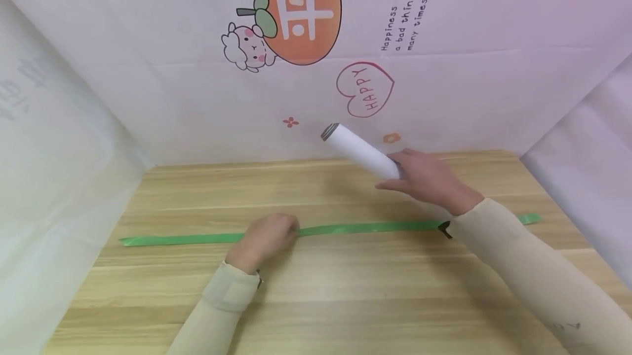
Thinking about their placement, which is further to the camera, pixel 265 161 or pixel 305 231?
pixel 265 161

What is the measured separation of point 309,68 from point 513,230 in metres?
0.446

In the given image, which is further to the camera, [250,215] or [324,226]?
[250,215]

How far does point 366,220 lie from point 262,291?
0.267 meters

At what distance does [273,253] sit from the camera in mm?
385

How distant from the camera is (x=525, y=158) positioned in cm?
62.9

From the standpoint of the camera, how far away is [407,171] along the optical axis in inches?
14.92

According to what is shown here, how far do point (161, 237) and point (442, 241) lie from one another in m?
0.580

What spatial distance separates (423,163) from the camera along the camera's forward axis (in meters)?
0.369

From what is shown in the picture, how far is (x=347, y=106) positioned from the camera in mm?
501

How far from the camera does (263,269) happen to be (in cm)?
45.0

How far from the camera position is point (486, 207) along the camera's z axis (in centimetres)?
30.4

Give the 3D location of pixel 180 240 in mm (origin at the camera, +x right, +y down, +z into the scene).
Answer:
(-272, 150, 496)

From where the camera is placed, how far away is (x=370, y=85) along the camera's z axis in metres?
0.457

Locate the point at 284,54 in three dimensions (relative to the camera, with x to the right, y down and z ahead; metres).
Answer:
(-0.043, -0.232, 0.400)

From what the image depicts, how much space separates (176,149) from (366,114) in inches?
19.31

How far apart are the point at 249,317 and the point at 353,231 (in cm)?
25.6

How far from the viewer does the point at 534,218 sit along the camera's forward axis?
19.21 inches

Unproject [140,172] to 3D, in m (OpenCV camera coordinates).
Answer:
(-0.443, -0.012, 0.615)

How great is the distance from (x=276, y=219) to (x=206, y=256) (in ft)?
0.619
